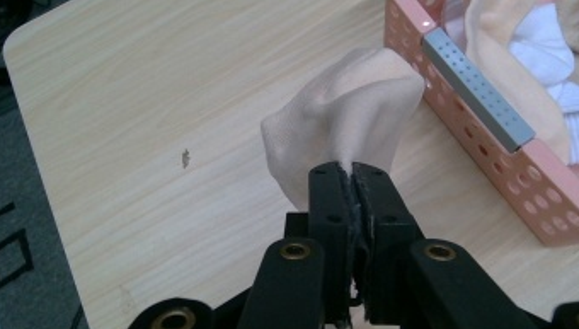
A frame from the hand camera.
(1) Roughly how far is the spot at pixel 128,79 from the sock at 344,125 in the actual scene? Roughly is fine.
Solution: approximately 26 centimeters
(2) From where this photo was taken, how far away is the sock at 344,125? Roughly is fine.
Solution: approximately 14 centimeters
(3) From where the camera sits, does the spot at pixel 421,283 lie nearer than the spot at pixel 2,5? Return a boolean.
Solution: true
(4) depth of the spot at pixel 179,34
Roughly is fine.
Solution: approximately 34 centimeters
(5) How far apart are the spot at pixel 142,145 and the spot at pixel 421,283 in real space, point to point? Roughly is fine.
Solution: approximately 28 centimeters
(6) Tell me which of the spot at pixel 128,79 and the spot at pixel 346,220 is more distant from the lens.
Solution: the spot at pixel 128,79
